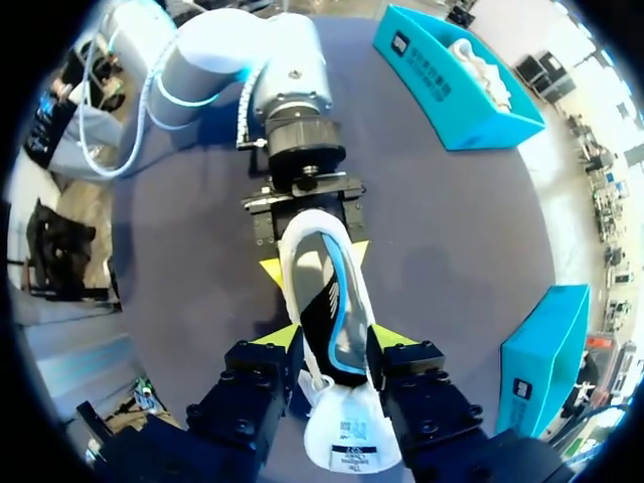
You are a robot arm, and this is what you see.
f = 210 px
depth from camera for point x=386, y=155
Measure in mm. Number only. 306
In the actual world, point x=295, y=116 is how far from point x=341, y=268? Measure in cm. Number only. 15.7
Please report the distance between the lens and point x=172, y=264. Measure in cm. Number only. 23.8
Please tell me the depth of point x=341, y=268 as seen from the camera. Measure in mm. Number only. 168
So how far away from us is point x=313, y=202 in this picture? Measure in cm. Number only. 23.1
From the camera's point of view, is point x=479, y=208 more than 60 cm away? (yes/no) No
